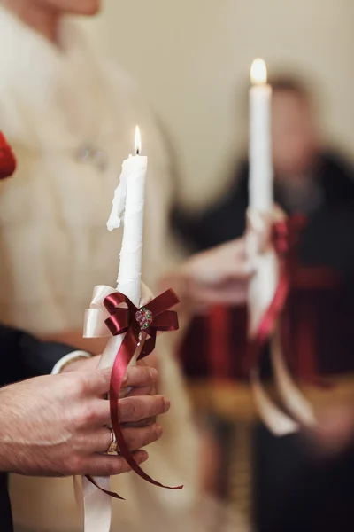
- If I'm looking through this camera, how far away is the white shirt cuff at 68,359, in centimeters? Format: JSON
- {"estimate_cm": 83.0}
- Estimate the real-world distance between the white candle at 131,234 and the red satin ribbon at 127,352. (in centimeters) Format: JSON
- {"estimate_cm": 9.0}
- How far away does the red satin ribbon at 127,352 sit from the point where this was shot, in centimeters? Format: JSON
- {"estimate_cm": 72.5}
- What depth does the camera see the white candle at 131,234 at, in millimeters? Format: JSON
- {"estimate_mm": 719}
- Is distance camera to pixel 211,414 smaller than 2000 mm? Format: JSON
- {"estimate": true}
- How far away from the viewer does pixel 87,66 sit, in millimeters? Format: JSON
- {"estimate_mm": 988}
